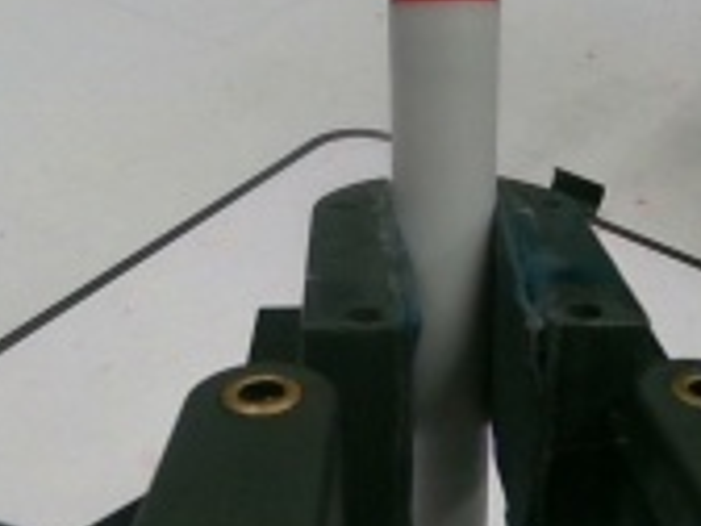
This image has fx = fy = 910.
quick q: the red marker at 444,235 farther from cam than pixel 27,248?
no
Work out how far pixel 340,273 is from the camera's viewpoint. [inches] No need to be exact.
about 3in
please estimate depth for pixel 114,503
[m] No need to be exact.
about 0.17m
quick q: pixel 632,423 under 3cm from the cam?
no
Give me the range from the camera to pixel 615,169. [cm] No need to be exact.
about 29cm
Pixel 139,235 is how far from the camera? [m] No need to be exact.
about 0.24m
